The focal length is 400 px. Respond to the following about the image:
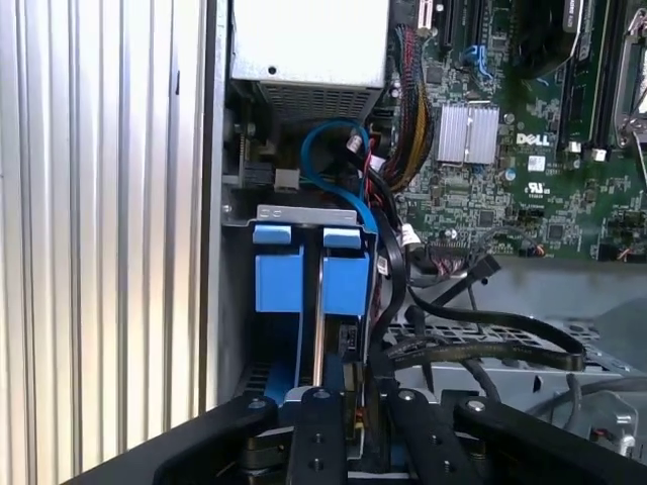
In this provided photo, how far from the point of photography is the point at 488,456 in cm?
10.1

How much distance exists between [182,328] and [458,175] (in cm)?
25.9

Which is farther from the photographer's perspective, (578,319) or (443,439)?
(578,319)

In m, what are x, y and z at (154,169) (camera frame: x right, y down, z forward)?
(-0.139, -0.063, 0.324)

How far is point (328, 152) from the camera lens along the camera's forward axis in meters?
0.251

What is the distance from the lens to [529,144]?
0.308 metres

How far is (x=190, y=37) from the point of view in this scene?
12.37 inches

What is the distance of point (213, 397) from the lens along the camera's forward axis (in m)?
0.175

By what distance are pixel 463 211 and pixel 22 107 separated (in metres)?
0.360

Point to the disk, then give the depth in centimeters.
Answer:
[345, 289], 18.1 centimeters

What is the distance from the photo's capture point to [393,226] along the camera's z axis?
9.58 inches

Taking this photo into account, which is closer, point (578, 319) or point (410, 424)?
point (410, 424)

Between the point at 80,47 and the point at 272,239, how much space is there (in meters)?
0.268

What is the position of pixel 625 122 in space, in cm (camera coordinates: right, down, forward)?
(23.3, -9.6, 30.6)

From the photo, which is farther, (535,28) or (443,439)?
(535,28)

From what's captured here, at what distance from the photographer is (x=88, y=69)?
31.4 centimetres

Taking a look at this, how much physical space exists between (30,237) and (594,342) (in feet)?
1.491

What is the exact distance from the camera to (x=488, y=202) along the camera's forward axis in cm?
31.4
